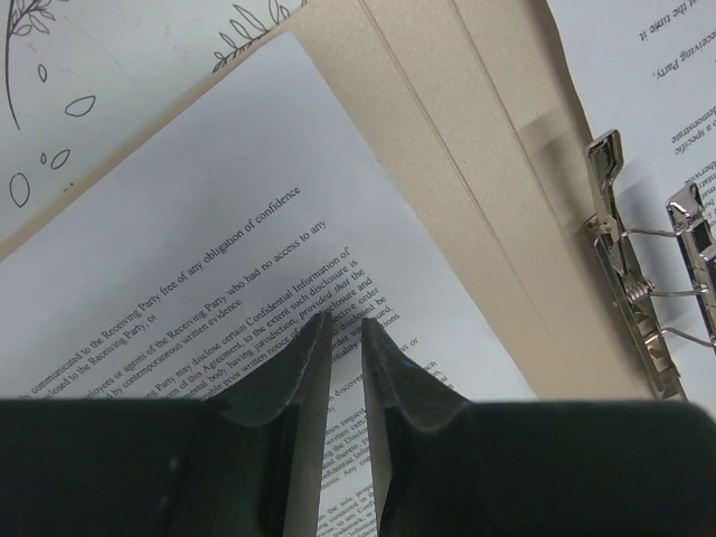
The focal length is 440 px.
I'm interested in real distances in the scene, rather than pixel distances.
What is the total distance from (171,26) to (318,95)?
41mm

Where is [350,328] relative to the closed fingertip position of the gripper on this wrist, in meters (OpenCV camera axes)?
(0.002, 0.001, 0.002)

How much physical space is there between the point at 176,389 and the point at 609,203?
0.511ft

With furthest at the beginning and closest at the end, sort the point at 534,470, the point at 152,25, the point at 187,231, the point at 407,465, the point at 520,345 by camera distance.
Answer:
the point at 520,345
the point at 187,231
the point at 152,25
the point at 407,465
the point at 534,470

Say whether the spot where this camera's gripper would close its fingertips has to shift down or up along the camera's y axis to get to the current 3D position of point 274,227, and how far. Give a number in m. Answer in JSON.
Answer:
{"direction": "up", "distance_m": 0.032}

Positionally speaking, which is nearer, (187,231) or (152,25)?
(152,25)

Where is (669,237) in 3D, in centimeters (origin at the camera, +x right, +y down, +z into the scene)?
(11.3, -1.2, 15.3)

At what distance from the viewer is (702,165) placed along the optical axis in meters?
0.145

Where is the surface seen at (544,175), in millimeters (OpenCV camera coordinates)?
(62, -31, 139)

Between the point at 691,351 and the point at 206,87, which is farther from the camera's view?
the point at 691,351

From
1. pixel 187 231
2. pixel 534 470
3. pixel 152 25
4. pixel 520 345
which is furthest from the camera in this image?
pixel 520 345

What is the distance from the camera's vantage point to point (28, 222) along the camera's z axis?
12.6 centimetres

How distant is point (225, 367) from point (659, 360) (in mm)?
164

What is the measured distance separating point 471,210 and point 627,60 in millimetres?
63

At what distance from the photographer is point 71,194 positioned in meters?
0.125

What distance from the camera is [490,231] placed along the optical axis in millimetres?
144

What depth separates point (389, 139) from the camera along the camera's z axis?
0.425 ft

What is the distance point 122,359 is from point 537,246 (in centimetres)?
14.5

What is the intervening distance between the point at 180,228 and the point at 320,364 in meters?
0.060

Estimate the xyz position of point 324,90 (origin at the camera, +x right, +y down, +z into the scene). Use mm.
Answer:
(-7, -51, 122)

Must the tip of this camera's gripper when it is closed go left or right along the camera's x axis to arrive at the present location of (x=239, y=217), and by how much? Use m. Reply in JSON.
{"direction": "left", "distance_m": 0.032}

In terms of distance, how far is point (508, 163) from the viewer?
13.6cm

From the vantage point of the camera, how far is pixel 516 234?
0.477 ft

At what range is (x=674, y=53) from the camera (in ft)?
0.427

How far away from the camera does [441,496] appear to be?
4.2 cm

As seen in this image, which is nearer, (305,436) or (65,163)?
(305,436)

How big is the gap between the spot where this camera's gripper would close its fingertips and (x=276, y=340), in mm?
24
